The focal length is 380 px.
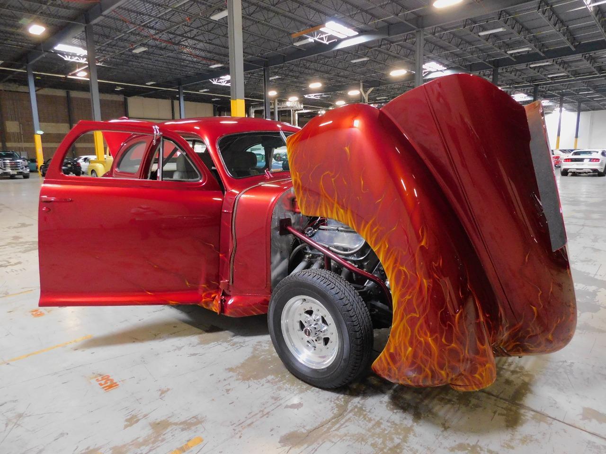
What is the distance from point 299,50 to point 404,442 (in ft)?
64.9

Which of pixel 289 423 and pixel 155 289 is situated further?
pixel 155 289

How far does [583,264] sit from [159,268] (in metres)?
4.85

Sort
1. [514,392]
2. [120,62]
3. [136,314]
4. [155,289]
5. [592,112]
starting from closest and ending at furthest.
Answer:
[514,392]
[155,289]
[136,314]
[120,62]
[592,112]

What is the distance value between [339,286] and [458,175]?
2.80 ft

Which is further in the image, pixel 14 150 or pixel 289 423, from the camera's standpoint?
pixel 14 150

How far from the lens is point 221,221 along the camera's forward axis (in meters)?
2.75

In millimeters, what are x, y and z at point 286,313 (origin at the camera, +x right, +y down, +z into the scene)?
(-106, 550, 2395)

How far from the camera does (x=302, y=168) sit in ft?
7.00

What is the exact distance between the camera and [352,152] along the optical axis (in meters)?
1.91

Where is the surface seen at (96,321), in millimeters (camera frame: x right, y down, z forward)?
(-1808, 832, 3316)

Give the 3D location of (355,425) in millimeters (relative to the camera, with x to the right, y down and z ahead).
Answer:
(274, 1041, 1983)

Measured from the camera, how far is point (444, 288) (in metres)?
1.74

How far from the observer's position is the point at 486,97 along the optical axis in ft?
5.78

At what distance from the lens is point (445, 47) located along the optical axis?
62.1ft

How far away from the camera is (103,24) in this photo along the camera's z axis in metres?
15.7

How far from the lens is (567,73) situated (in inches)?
958

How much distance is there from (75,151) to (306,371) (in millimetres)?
34167

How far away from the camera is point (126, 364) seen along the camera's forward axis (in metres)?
2.59

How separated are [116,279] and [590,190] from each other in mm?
14390

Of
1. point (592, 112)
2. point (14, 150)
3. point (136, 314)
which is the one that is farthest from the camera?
point (592, 112)

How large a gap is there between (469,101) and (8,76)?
31718mm

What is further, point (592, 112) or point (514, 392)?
point (592, 112)
